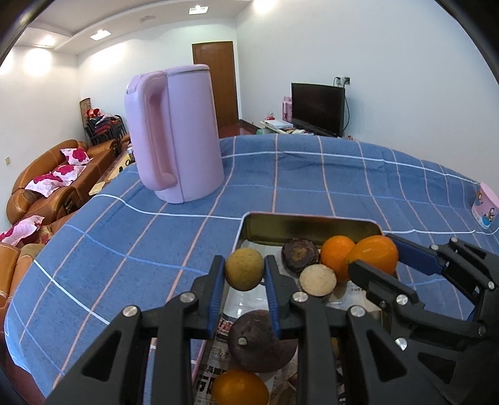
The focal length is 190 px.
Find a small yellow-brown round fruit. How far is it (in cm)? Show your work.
Pixel: (244, 273)
Edges: (244, 247), (244, 291)
Size in the image = 291 - 247 = 44 px
Actual size ~ 2.6 cm
Depth = focal length * actual size / size in the image = 190 * 2.6 / 44 = 11.2 cm
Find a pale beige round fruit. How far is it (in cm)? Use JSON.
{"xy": [318, 280], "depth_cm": 14.3}
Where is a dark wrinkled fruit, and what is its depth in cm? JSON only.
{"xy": [300, 255], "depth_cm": 17.3}
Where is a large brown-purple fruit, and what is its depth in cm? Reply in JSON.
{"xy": [259, 343], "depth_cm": 9.5}
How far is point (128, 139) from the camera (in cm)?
258.4
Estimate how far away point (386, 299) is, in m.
0.074
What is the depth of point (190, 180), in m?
0.286
